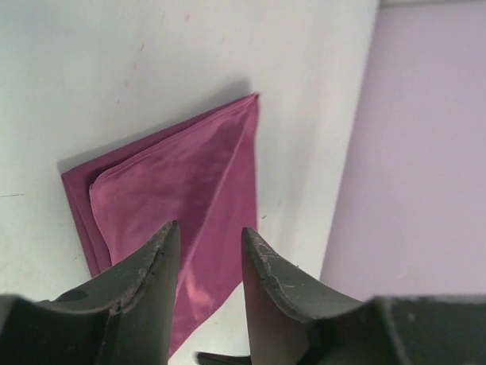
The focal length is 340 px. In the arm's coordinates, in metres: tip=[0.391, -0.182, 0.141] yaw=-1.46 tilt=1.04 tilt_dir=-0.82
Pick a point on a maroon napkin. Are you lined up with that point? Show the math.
Maroon napkin: at (178, 176)
Spot straight below the gripper: (51, 182)
Error right in the image ≈ 0.115 m
Error up in the image ≈ -0.024 m
Image right, in the arm's axes = (cos(yaw), sin(yaw)) = (cos(-1.46), sin(-1.46)) = (0.111, -0.994)
Image up, in the arm's axes = (-sin(yaw), cos(yaw)) = (0.994, 0.111)
Move = error right × image right + error up × image up = 0.115 × (0.111, -0.994) + (-0.024) × (0.994, 0.111) = (-0.011, -0.117) m
Target = tip + move = (0.391, -0.182) + (-0.011, -0.117) = (0.380, -0.299) m
Distance to move = √((-0.011)² + (-0.117)²) = 0.118 m
Lined up (within 0.02 m)? 0.118 ≥ 0.02, so no
